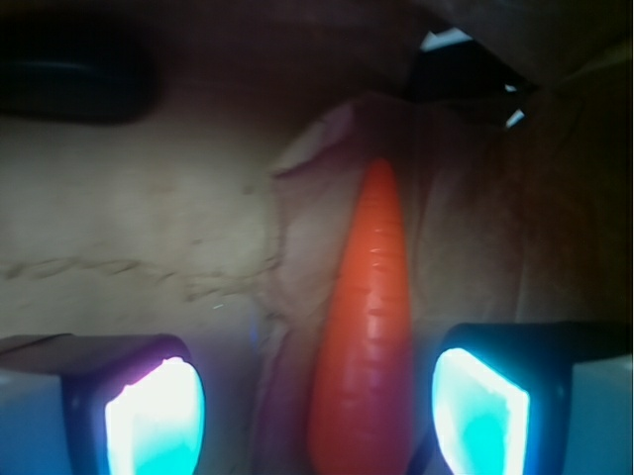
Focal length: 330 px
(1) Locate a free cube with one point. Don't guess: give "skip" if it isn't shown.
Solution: skip
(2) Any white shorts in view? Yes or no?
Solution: no
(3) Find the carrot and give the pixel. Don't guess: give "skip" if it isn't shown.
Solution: [369, 328]
